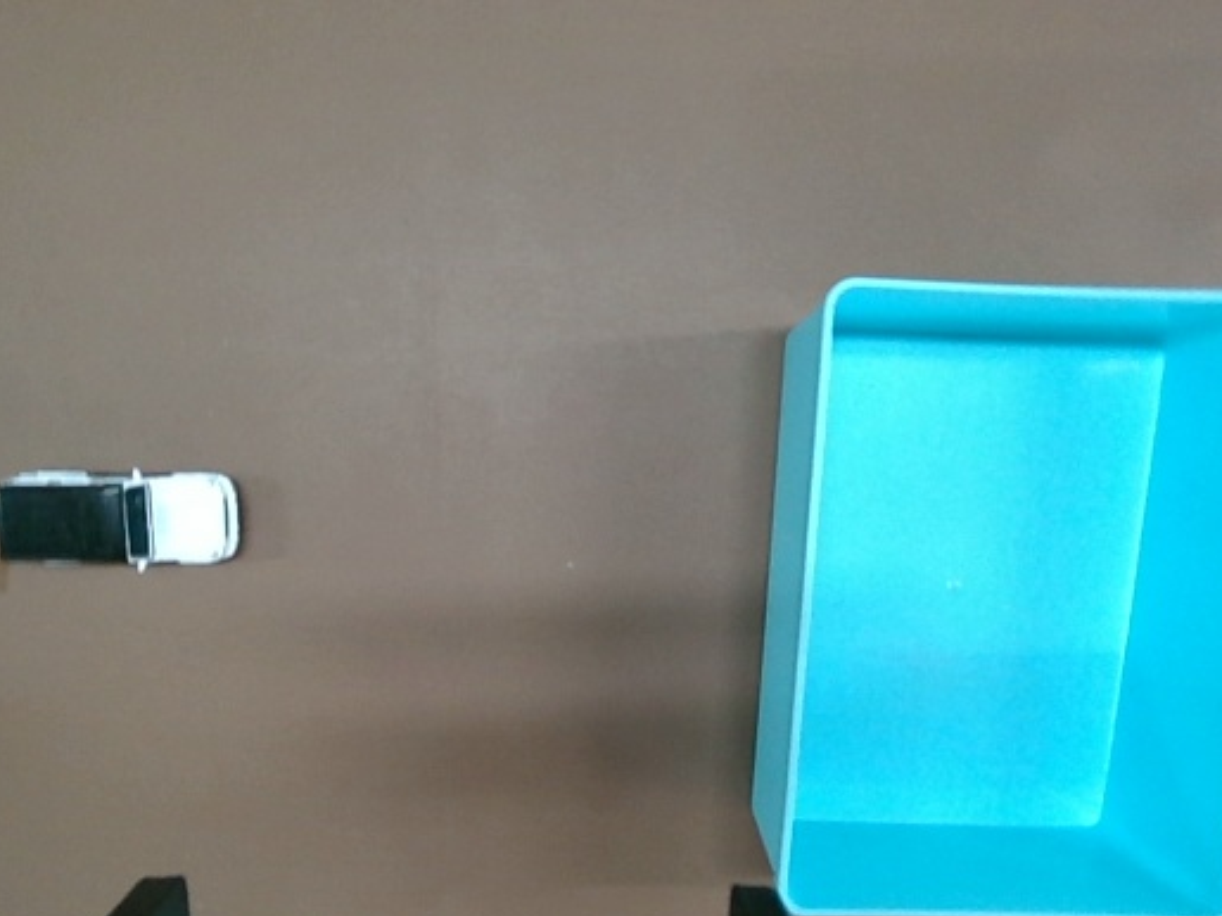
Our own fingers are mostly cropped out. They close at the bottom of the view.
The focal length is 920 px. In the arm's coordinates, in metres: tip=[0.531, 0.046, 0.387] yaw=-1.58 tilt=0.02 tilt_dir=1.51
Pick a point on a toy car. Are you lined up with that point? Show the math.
Toy car: at (138, 520)
Where the gripper would land: (513, 598)
Error right in the image ≈ -0.208 m
Error up in the image ≈ 0.051 m
Image right, in the arm's axes = (cos(yaw), sin(yaw)) = (cos(-1.58), sin(-1.58)) = (-0.009, -1.000)
Image up, in the arm's axes = (-sin(yaw), cos(yaw)) = (1.000, -0.009)
Move = error right × image right + error up × image up = -0.208 × (-0.009, -1.000) + 0.051 × (1.000, -0.009) = (0.053, 0.208) m
Target = tip + move = (0.531, 0.046) + (0.053, 0.208) = (0.584, 0.254) m
Length of the move = √(0.053² + 0.208²) = 0.215 m
Lined up (within 0.02 m)? 0.215 ≥ 0.02, so no
